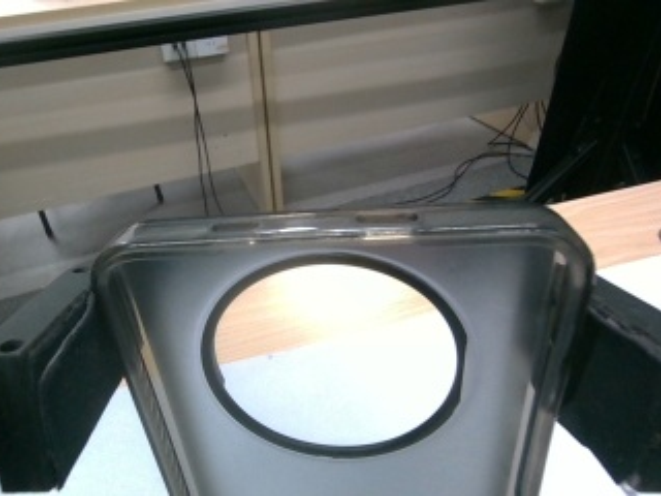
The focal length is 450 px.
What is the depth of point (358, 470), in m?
0.087
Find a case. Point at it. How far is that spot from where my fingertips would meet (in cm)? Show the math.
Where the fingertips would meet: at (316, 273), depth ≈ 11.2 cm
Case: at (494, 259), depth ≈ 7.0 cm
Ahead = object depth - fingertip depth = 7.0 - 11.2 = -4.2 cm
Right of the fingertips ≈ 2.4 cm
Down from the fingertips ≈ -0.5 cm
Total distance = sqrt(ahead^2 + right^2 + down^2) = sqrt((-4.2)^2 + 2.4^2 + (-0.5)^2) = 4.9 cm
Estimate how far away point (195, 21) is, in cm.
78.2
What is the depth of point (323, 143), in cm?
149.0
